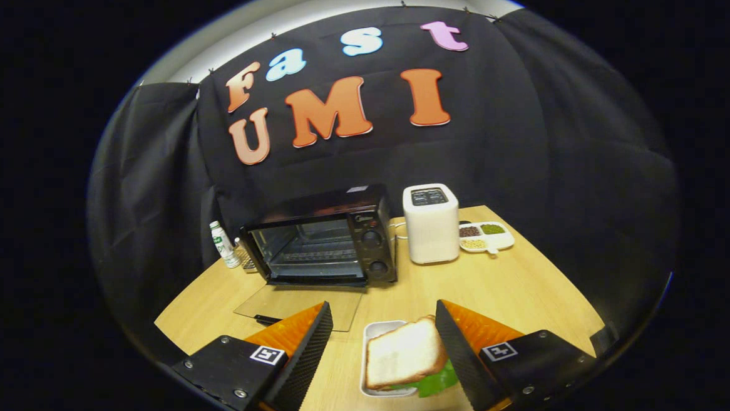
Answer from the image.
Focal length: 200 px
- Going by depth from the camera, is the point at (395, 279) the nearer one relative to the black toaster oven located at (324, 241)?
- yes
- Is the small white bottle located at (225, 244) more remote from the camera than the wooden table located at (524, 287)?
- yes
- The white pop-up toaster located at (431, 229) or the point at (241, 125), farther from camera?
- Looks like the point at (241, 125).
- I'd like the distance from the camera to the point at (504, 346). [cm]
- 5.3 centimetres from the camera.
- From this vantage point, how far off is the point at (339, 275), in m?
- The camera is 0.393 metres from the point at (339, 275).
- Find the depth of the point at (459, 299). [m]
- 0.296 metres or so.
